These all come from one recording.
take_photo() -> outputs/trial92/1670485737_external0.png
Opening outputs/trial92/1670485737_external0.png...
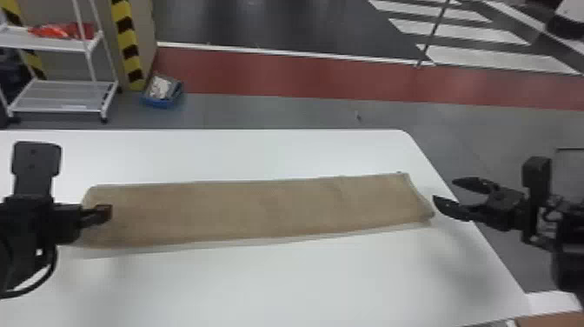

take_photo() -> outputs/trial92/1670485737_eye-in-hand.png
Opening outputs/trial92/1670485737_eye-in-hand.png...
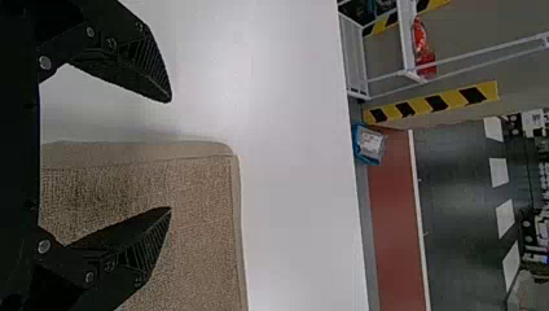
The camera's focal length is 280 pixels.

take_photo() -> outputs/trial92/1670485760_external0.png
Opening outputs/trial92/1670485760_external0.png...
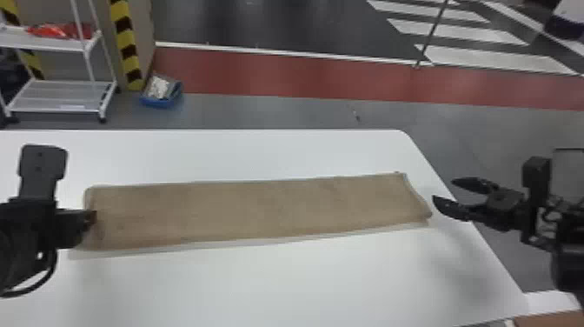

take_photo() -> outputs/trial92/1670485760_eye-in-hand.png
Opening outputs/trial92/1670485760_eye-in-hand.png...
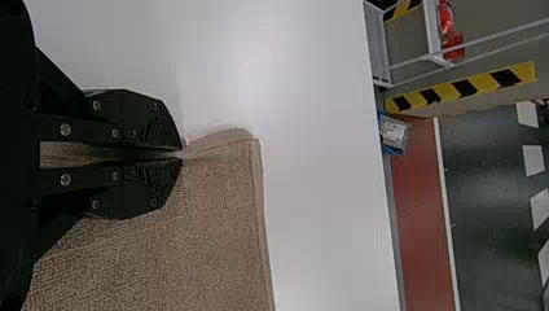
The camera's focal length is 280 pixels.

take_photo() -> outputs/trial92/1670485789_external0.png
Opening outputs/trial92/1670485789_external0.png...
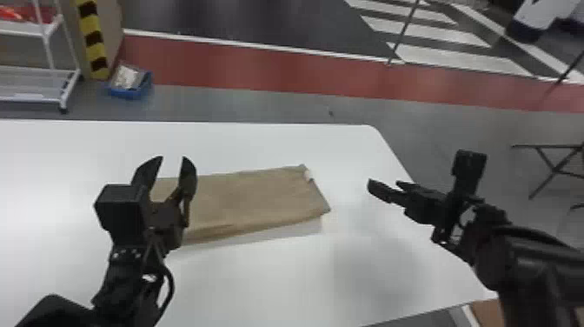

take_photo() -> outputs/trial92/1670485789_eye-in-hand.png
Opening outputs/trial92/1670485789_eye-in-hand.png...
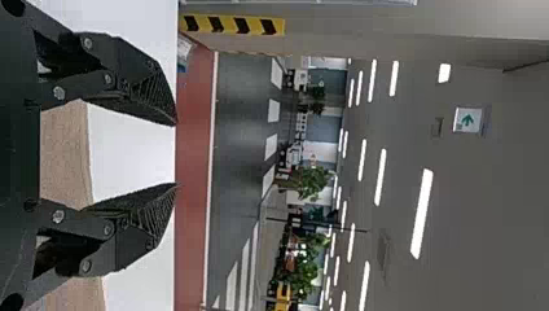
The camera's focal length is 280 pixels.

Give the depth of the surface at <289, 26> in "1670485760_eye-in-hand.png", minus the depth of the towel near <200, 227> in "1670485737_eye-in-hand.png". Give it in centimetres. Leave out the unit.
6.3
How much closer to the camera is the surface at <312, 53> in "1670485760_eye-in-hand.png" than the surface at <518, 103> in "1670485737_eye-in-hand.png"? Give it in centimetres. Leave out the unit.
139.1
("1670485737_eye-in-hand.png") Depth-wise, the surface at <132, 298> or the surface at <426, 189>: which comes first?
surface at <132, 298>
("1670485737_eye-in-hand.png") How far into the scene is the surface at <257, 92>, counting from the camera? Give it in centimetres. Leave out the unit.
29.5
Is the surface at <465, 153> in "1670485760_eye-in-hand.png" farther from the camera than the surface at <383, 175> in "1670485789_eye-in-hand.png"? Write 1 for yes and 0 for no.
0
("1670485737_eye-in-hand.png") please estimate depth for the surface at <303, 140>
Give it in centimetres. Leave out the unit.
33.8
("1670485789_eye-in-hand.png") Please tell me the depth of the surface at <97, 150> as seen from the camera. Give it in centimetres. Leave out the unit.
33.6
